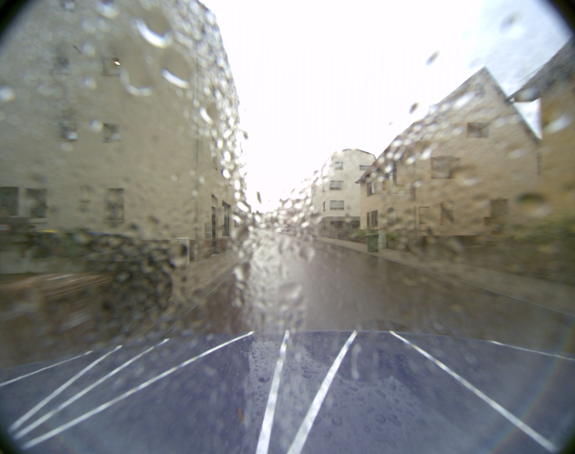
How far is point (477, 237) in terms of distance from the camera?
1179cm

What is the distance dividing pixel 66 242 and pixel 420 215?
51.8ft

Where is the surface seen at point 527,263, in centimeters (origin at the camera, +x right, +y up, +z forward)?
(668, -96, 565)

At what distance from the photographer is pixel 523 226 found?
12.0 metres

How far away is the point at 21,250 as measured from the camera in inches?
247

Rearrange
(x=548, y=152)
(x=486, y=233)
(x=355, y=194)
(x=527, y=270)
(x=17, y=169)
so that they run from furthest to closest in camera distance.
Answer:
1. (x=355, y=194)
2. (x=486, y=233)
3. (x=17, y=169)
4. (x=548, y=152)
5. (x=527, y=270)

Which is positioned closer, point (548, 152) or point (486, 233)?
point (548, 152)

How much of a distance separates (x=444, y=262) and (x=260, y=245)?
13.1m

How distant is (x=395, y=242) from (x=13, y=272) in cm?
1598

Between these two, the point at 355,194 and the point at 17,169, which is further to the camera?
the point at 355,194

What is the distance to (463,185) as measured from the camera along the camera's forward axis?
11752 mm

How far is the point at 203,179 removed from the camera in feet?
30.4

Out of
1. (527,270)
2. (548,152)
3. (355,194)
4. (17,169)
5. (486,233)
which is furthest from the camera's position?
(355,194)

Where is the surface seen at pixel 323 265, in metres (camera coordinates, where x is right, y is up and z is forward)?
(1.46, -1.54, 8.52)

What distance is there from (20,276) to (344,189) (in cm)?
2883

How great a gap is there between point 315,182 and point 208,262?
28032mm

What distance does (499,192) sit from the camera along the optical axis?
11927 mm

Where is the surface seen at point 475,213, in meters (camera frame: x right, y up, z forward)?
(10.90, 0.93, 11.79)

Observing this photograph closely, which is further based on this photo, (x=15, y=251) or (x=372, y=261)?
(x=372, y=261)

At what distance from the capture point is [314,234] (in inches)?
1125

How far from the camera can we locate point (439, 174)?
38.5 feet

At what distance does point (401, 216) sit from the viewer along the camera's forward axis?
13.1 metres

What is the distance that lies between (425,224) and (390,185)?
14.0ft
